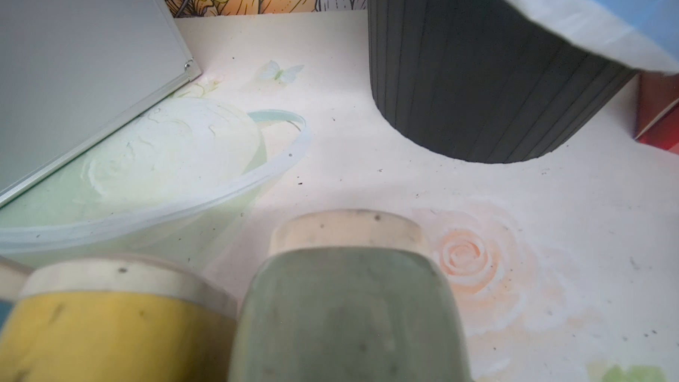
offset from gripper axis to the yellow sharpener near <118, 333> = Left by 0.057 m / up by 0.036 m
